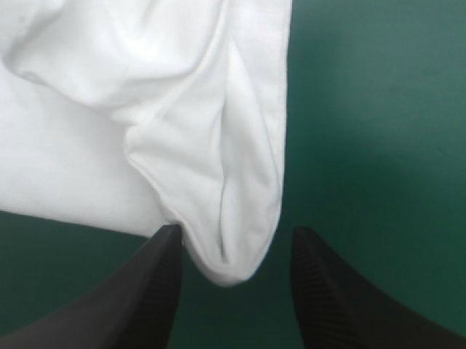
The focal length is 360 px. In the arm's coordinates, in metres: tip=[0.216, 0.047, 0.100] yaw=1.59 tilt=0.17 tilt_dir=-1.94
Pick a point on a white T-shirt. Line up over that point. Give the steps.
White T-shirt: at (182, 109)
Going straight down, the gripper lands at: (237, 247)
Offset right in the picture ≈ -0.020 m
Offset up in the picture ≈ 0.047 m
Picture right, in the arm's axes = (cos(yaw), sin(yaw)) = (cos(1.59), sin(1.59)) = (-0.019, 1.000)
Picture up, in the arm's axes = (-sin(yaw), cos(yaw)) = (-1.000, -0.019)
Move = offset right * picture right + offset up * picture up = -0.020 * (-0.019, 1.000) + 0.047 * (-1.000, -0.019) = (-0.047, -0.021) m
Goal = tip + move = (0.216, 0.047) + (-0.047, -0.021) = (0.169, 0.026) m
Length of the move = sqrt((-0.047)^2 + (-0.021)^2) = 0.051 m
Lined up already (within 0.02 m)? 0.051 >= 0.02, so no
